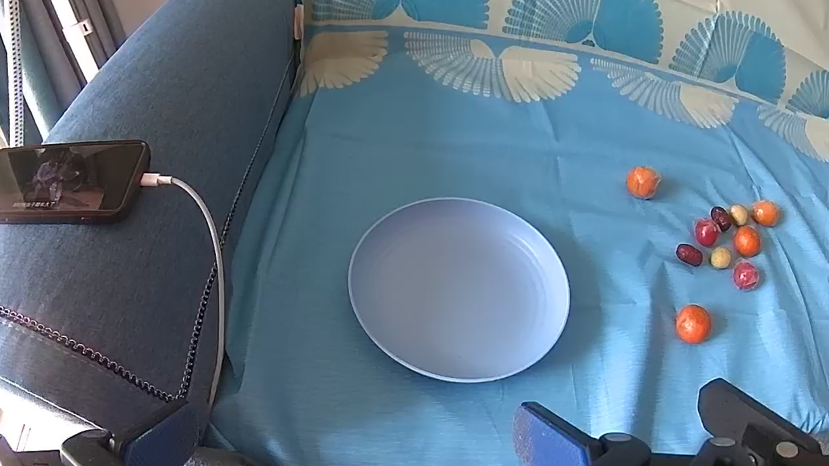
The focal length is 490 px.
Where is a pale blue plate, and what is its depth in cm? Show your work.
Position in the image: (457, 286)
Opposite edges: (349, 290), (569, 290)
Apparent size = 569 - 349 = 220 px
Real size ≈ 19.3 cm
Distance = focal length · real size / apparent size = 490 · 19.3 / 220 = 43.0 cm
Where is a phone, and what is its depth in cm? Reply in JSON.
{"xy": [73, 180], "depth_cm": 30.5}
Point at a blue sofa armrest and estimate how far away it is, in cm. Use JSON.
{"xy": [98, 321], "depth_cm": 27.6}
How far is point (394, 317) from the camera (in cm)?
40.7
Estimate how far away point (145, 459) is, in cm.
9.9
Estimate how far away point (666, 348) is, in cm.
37.8
